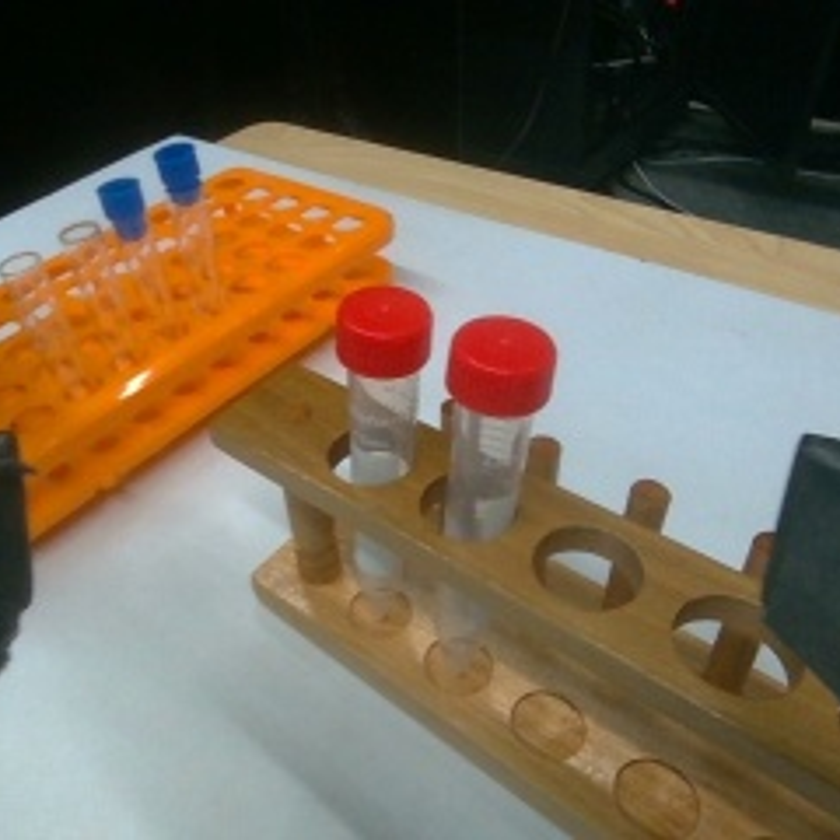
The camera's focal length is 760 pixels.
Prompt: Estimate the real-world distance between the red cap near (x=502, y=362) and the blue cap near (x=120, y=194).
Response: About 18.2 centimetres

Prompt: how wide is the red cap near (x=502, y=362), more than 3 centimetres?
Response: No

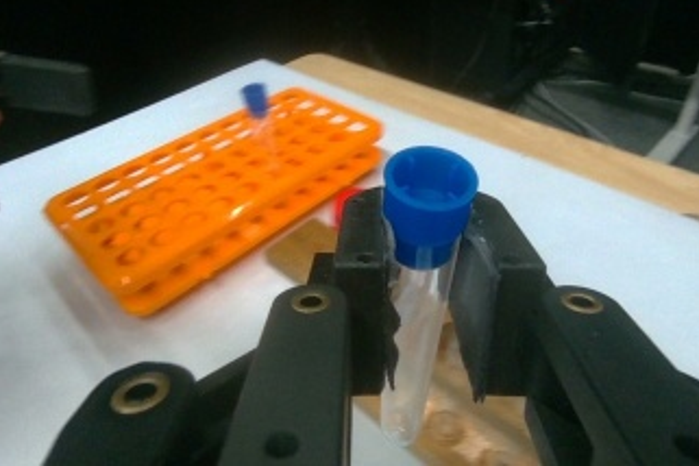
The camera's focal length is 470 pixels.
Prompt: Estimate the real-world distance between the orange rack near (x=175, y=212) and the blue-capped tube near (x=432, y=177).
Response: About 29.2 centimetres

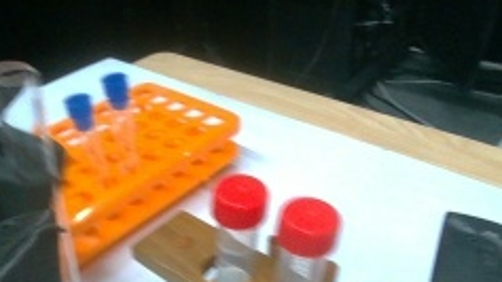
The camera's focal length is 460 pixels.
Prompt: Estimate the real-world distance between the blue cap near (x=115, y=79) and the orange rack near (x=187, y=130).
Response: About 9.8 centimetres

